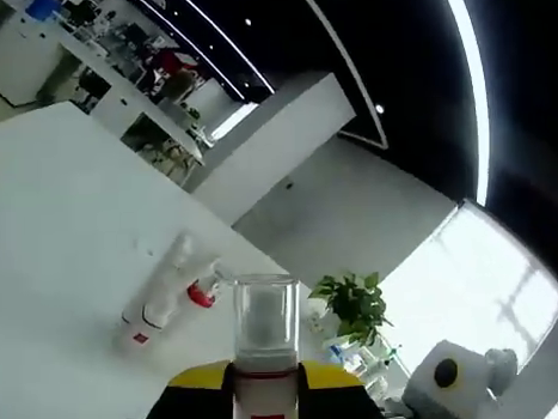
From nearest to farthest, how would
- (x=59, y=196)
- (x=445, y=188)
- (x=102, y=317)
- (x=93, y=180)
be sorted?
(x=102, y=317) → (x=59, y=196) → (x=93, y=180) → (x=445, y=188)

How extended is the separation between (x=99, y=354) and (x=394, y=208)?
9.607ft

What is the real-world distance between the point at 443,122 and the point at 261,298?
285.5cm

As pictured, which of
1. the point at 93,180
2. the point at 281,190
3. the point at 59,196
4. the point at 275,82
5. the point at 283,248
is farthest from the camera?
the point at 275,82

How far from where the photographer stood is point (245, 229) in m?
3.68

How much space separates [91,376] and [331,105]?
3.04m

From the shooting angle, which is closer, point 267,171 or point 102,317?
point 102,317

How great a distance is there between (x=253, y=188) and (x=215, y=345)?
255.1 cm

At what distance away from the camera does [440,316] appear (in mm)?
1819

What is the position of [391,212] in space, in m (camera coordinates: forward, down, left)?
(2.682, 0.002, -1.278)

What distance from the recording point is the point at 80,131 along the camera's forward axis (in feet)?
1.90

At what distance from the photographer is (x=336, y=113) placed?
2811mm

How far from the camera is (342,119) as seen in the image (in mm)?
2878

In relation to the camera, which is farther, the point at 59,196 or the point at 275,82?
the point at 275,82

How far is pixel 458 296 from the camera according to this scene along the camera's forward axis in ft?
5.98

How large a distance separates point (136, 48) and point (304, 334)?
226.46 inches

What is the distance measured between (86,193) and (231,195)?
243.2cm

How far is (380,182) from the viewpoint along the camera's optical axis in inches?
117.40

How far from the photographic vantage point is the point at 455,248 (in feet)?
6.85

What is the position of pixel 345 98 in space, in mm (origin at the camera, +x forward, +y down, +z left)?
(2766, -1346, -808)

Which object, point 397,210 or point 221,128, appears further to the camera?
point 221,128

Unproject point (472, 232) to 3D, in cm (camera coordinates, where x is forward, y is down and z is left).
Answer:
(205.4, 15.1, -202.1)

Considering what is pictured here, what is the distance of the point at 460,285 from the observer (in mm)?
1864
